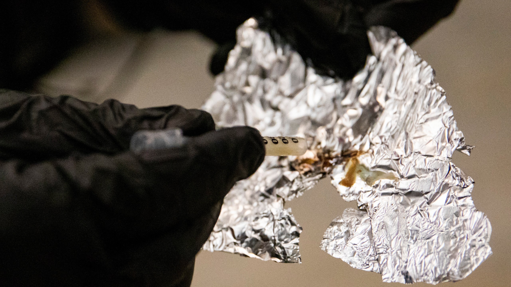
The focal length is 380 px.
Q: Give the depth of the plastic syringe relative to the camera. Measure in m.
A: about 0.177 m
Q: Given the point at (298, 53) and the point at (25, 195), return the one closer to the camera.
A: the point at (25, 195)
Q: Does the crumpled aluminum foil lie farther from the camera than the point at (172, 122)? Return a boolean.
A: true
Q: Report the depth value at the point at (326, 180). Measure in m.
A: about 0.243 m
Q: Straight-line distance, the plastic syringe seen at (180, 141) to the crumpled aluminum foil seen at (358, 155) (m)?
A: about 0.112 m
